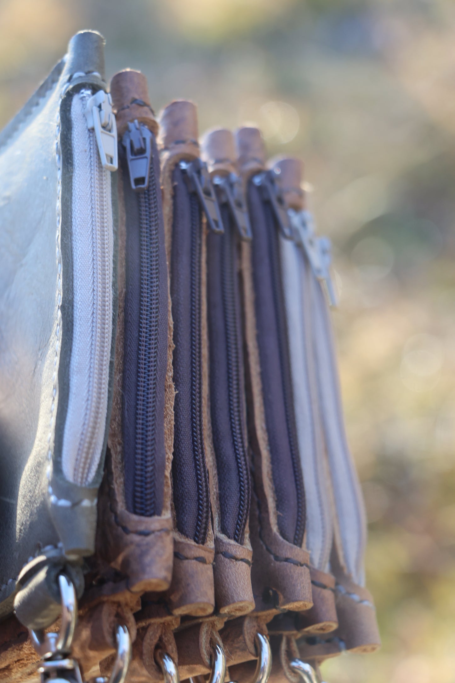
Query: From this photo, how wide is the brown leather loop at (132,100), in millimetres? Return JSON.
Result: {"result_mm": 10}
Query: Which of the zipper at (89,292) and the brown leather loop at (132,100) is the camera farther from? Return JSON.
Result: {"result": "brown leather loop"}
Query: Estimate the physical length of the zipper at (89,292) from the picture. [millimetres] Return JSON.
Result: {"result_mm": 95}
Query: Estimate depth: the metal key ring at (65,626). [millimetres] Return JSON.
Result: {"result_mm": 201}
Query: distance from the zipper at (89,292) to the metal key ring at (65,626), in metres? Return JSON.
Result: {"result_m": 0.078}
